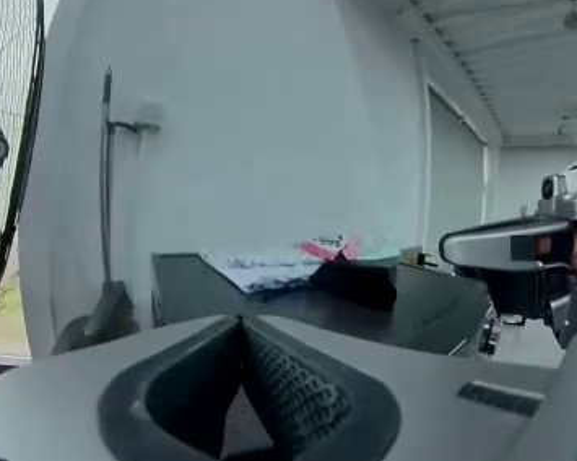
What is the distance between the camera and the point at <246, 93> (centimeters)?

89.9 centimeters or so.

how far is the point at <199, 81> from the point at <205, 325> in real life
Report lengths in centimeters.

roughly 93.7 centimeters

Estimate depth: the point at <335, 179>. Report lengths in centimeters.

Maybe 130.1 centimeters.

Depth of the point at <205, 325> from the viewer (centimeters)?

The camera is 10.0 centimeters from the point at <205, 325>.

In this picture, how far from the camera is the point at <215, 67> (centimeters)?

I'd estimate 79.4 centimeters.

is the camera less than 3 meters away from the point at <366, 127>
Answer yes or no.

Yes

